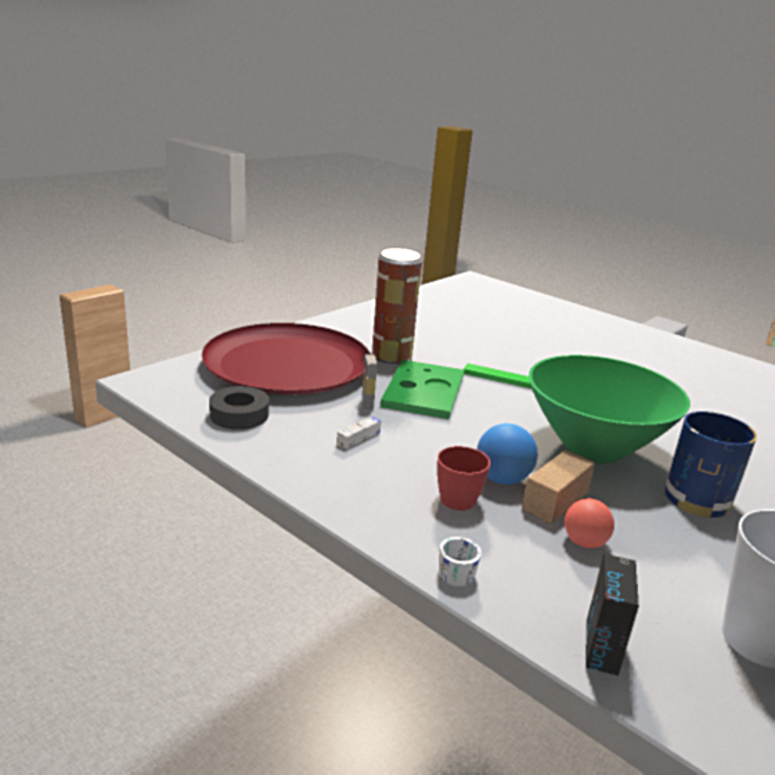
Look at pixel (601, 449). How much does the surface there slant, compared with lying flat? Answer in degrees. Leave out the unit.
52
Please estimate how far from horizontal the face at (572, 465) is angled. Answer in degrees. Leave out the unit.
0
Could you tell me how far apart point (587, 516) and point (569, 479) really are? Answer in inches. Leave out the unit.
2
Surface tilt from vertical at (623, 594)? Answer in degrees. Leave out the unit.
89
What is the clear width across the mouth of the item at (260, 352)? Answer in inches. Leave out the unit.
8
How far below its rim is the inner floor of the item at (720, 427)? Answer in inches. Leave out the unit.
3
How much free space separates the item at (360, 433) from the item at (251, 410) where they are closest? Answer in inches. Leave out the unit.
3
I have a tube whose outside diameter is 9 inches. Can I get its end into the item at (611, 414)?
no
